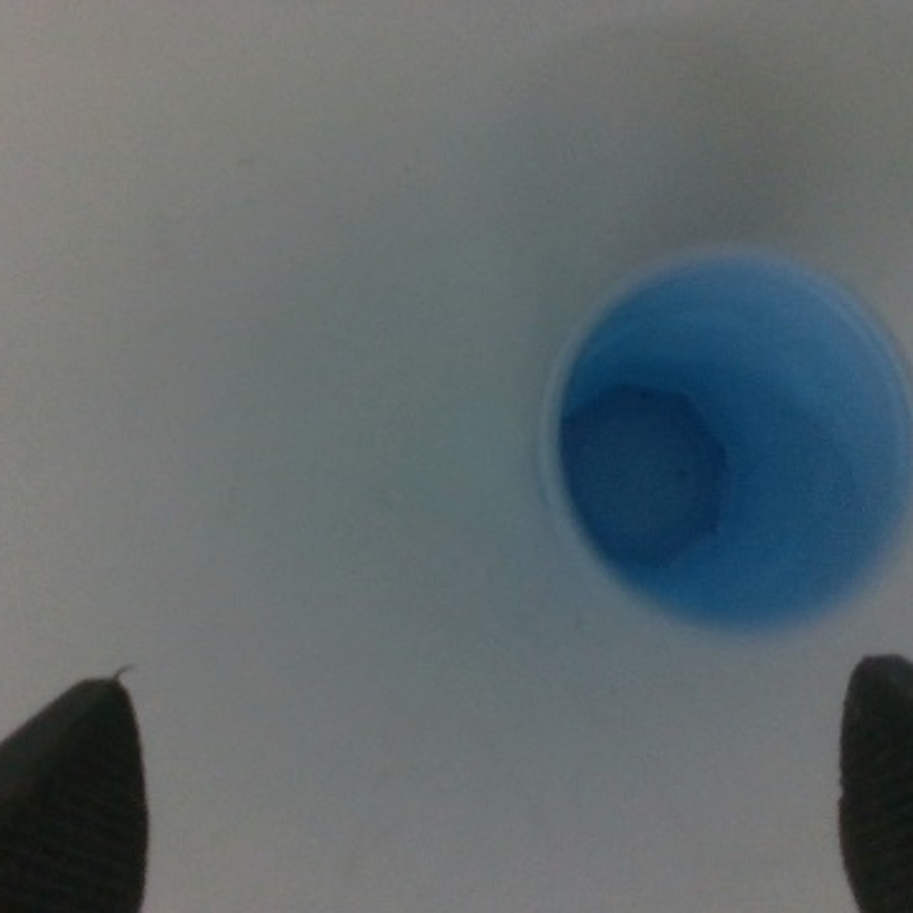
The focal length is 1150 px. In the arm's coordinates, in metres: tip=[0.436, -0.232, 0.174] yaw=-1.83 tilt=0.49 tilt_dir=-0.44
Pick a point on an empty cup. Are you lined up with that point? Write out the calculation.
Empty cup: pixel (739, 437)
Spot straight below the gripper: (424, 648)
Error right in the picture ≈ 0.075 m
Error up in the picture ≈ 0.047 m
Picture right, in the arm's axes = (cos(yaw), sin(yaw)) = (cos(-1.83), sin(-1.83)) = (-0.256, -0.967)
Picture up, in the arm's axes = (-sin(yaw), cos(yaw)) = (0.967, -0.256)
Move = error right · picture right + error up · picture up = 0.075 · (-0.256, -0.967) + 0.047 · (0.967, -0.256) = (0.026, -0.085) m
Target = tip + move = (0.436, -0.232) + (0.026, -0.085) = (0.462, -0.317) m
Distance to move = √(0.026² + (-0.085)²) = 0.089 m
Lined up (within 0.02 m)? 0.089 ≥ 0.02, so no
